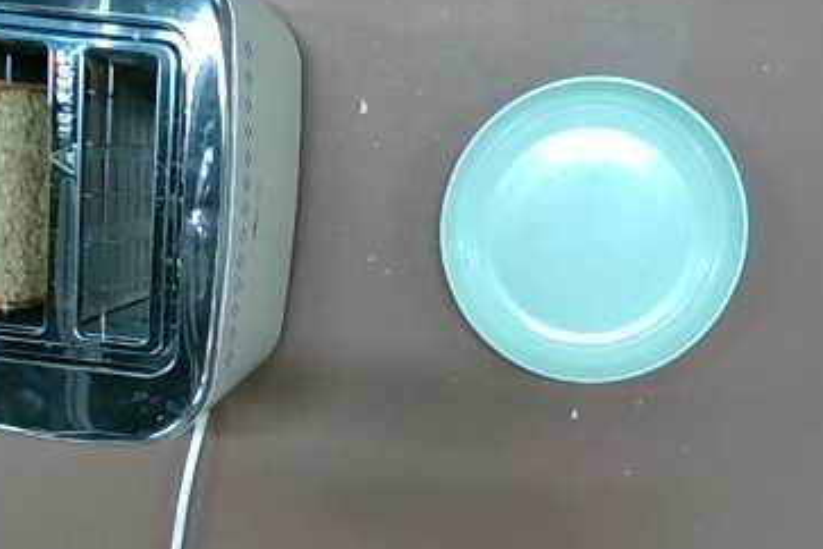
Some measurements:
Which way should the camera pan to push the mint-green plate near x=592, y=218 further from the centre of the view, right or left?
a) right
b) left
b
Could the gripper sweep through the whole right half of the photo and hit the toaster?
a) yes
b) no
b
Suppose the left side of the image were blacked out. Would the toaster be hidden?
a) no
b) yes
b
